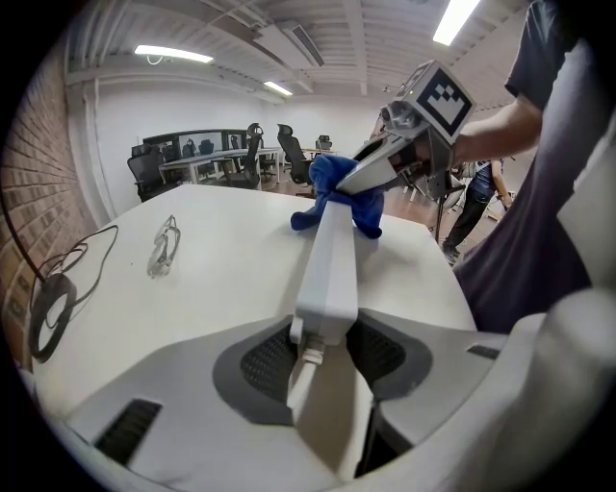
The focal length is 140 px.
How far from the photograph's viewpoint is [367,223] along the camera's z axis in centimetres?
21.1

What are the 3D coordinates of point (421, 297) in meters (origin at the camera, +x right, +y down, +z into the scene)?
(0.114, 0.065, 0.138)

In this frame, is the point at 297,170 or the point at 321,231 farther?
the point at 297,170

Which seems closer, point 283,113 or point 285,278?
point 285,278

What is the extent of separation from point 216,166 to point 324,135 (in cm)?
316.4

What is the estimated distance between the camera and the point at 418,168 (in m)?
0.146

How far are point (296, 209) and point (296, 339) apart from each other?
0.827ft

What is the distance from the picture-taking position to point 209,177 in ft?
8.935

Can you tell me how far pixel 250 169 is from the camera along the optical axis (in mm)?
1608

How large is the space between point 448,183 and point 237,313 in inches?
11.09

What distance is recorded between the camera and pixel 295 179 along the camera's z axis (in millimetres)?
1937

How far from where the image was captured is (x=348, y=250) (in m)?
0.107

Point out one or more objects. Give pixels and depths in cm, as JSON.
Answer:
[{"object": "power strip", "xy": [329, 261], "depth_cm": 9.8}]

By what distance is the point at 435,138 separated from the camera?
0.334ft

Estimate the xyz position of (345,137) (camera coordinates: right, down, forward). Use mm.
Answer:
(750, -3099, 3811)

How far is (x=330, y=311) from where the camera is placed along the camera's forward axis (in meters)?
0.072

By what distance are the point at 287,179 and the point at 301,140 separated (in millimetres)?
1611
